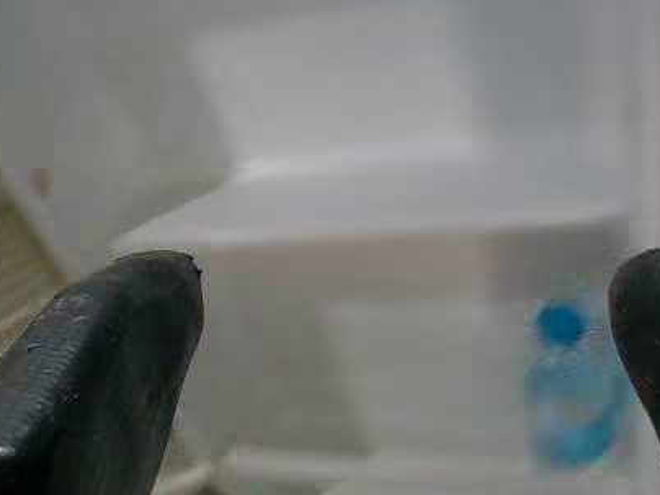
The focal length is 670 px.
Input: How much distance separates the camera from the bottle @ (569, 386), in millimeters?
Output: It's about 428mm away.
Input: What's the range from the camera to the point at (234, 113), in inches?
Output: It's 16.6in away.
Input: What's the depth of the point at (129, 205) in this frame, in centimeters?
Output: Maybe 45.2cm.
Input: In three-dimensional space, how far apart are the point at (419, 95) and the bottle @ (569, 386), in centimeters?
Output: Roughly 21.5cm in a straight line.
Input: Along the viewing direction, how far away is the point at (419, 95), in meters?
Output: Depth: 0.365m.
